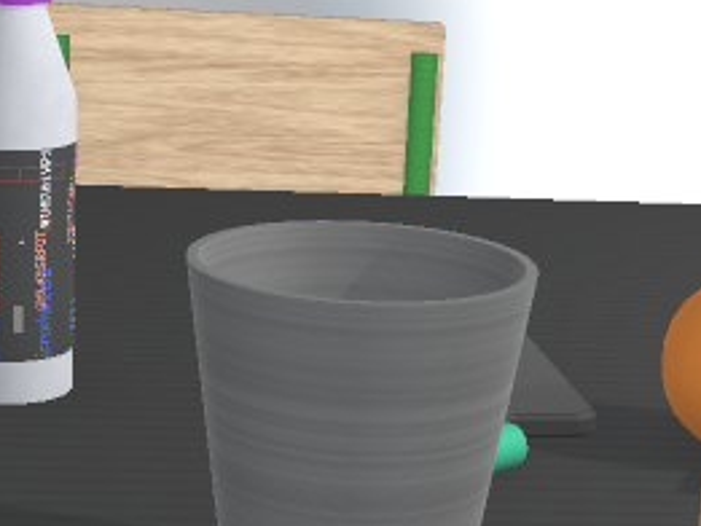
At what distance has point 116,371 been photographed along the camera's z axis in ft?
2.63

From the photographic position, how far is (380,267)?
2.037ft

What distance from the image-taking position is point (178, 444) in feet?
2.38

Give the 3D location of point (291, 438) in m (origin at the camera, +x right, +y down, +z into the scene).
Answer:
(-0.015, 0.044, 0.551)

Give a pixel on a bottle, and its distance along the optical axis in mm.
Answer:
(6, 191), 739 mm

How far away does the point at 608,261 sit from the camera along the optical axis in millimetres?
1011

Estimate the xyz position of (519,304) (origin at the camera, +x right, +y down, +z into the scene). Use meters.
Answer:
(0.043, 0.011, 0.559)

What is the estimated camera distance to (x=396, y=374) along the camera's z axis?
1.778 ft

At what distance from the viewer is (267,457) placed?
55.7 centimetres

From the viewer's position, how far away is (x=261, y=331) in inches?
21.44

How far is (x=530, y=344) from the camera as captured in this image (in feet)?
2.74
